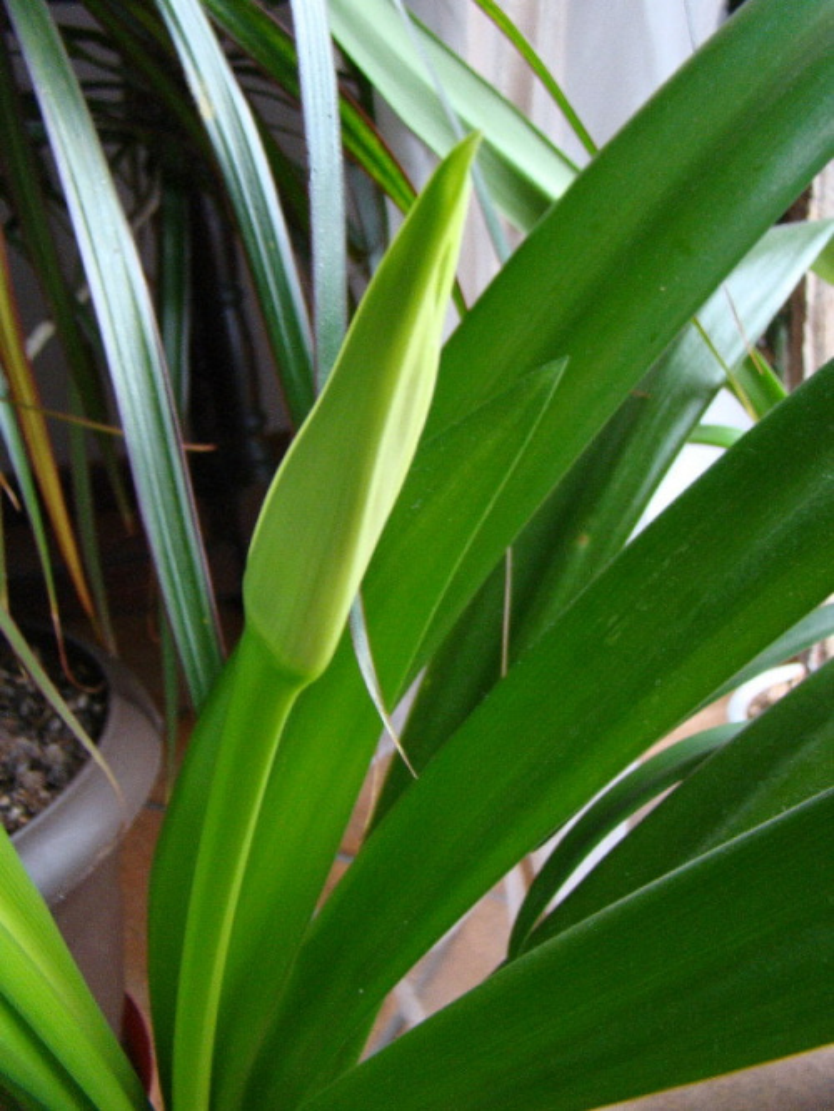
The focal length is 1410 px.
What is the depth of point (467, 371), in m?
0.441
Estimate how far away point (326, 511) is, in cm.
31.9
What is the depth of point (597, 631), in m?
0.420
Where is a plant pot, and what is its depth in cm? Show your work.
Location: (97, 838)
Edge pixels: (114, 1028), (117, 661)
Size in the image = √((117 - 114)² + (1028 - 661)²) = 367 px
Real size ≈ 15.0 cm
Depth = focal length · real size / size in the image = 1410 · 15.0 / 367 = 57.6 cm
